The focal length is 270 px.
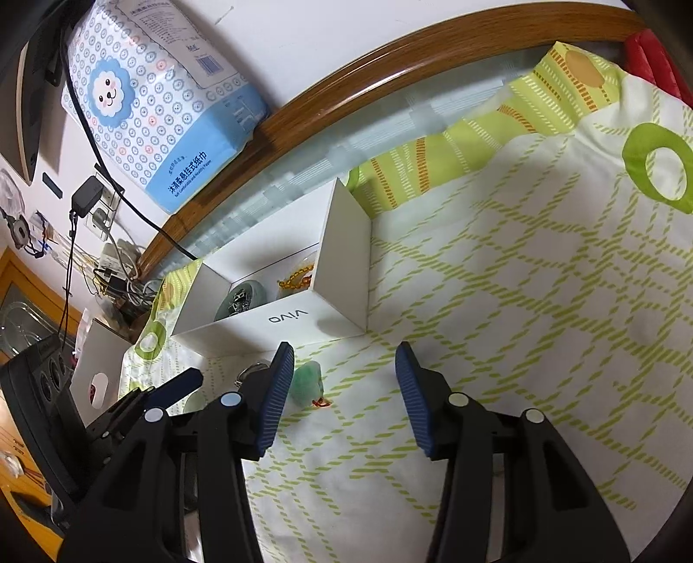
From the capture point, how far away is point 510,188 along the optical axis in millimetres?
127

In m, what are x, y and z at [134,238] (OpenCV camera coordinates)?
(-0.463, -0.100, 0.450)

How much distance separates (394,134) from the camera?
22.3 centimetres

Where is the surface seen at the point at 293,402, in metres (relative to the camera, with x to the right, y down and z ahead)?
(-0.030, 0.069, 0.144)

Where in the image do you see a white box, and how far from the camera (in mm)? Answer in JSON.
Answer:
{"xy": [303, 320], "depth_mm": 137}

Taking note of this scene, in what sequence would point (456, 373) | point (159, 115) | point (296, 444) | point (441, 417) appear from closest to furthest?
point (441, 417) → point (456, 373) → point (296, 444) → point (159, 115)

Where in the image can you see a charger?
(86, 199)

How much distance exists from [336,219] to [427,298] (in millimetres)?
68

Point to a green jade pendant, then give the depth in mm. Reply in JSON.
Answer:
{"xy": [307, 383], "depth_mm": 145}

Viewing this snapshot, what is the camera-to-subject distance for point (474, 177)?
152 mm

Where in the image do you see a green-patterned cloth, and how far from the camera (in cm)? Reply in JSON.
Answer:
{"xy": [520, 303], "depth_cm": 9.9}

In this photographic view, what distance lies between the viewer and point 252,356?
0.190 meters

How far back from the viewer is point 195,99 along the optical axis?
149mm

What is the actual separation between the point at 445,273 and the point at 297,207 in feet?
0.389

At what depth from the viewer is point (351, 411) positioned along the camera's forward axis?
0.395ft

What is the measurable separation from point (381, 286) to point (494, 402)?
92mm

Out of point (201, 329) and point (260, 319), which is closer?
point (260, 319)

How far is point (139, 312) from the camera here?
27.84 inches

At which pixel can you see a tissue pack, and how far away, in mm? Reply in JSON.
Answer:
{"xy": [151, 108], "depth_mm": 148}

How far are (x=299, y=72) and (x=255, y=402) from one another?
26.5 centimetres

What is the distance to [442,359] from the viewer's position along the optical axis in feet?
0.359

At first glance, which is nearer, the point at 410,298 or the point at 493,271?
the point at 493,271
